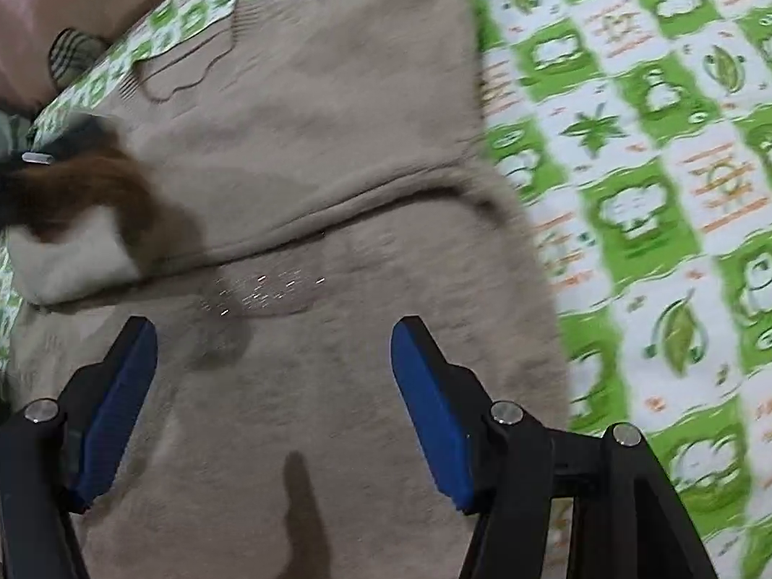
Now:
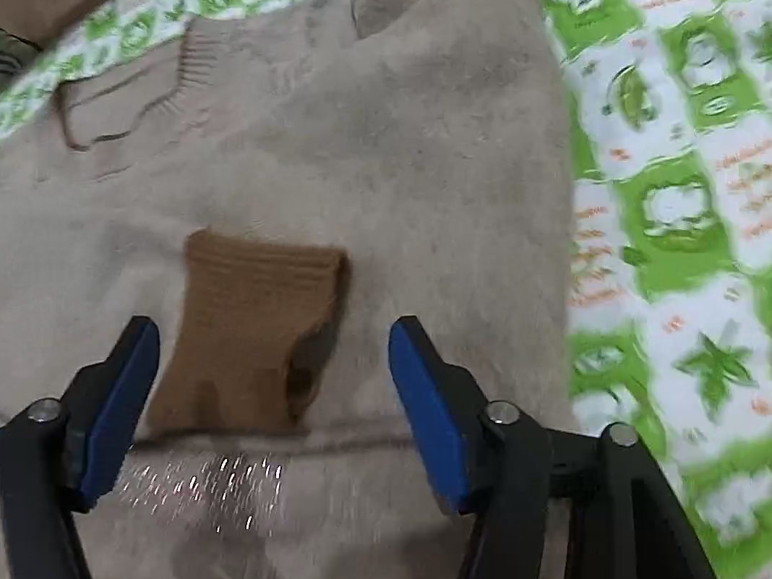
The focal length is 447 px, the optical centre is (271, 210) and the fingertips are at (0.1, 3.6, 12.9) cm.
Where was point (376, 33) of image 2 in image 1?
out of view
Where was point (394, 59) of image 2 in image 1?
out of view
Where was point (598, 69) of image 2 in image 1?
out of view
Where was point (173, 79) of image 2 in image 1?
[229, 42]
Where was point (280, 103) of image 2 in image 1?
[304, 43]
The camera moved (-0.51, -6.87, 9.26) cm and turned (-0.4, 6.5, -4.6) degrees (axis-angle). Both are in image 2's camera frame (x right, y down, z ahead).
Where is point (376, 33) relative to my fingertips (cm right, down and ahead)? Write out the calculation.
Same point in image 1: out of view, so can't triangulate
Depth ≈ 17.2 cm
Right of the camera ≈ 4.4 cm
Down from the camera ≈ -7.4 cm
Offset = (right, down, depth) − fingertips = (4.4, -7.4, 17.2) − (0.1, 3.6, 12.9) = (4.3, -11.0, 4.3) cm
Between the fingers? no
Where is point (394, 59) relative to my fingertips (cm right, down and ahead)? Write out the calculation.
Same point in image 1: out of view, so can't triangulate
Depth ≈ 15.7 cm
Right of the camera ≈ 4.6 cm
Down from the camera ≈ -5.7 cm
Offset = (right, down, depth) − fingertips = (4.6, -5.7, 15.7) − (0.1, 3.6, 12.9) = (4.5, -9.3, 2.8) cm
Between the fingers? no
